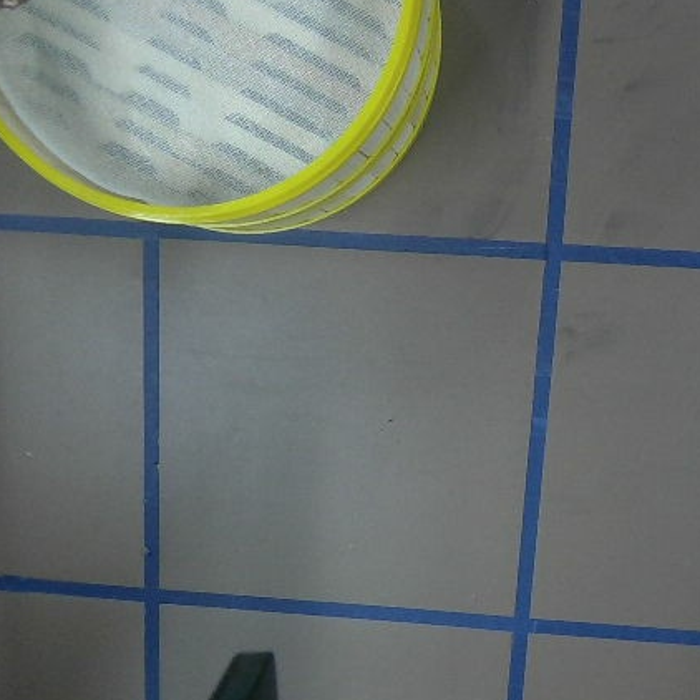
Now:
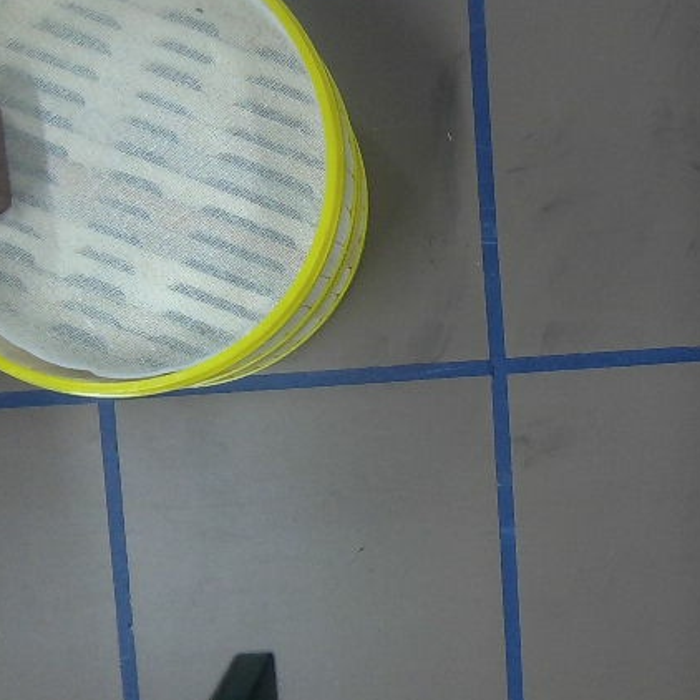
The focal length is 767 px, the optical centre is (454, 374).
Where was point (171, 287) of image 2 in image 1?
[229, 118]
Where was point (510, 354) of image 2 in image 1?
[567, 239]
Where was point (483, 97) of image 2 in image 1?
out of view
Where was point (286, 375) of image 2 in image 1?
[335, 234]
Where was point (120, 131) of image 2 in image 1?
out of view
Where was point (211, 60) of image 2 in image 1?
out of view
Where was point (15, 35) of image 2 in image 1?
out of view
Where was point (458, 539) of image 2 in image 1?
[489, 423]
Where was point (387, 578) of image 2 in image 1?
[413, 451]
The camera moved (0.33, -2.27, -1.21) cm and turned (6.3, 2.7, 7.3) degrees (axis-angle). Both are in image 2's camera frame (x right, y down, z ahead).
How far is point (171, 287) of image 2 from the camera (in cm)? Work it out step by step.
Same point in image 1: (229, 118)
Lens distortion: small
Corrected for the turn = (229, 118) rotated by (-6.3, -2.7, -7.3) degrees = (171, 237)
Disparity in y = 237 - 287 = -50 px
Pixels from centre = 237 - 374 = -137 px
Depth = (focal length · move down - pixels from centre · move ahead) / disparity = (767 · (-2.27) - (-137) · (-1.21)) / (-50) = (-1741.09 - 165.77) / (-50) = -1906.86 / (-50) = 38.1 cm
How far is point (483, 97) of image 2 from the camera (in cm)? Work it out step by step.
Same point in image 1: out of view, so can't triangulate
Depth by eye ≈ 46.5 cm
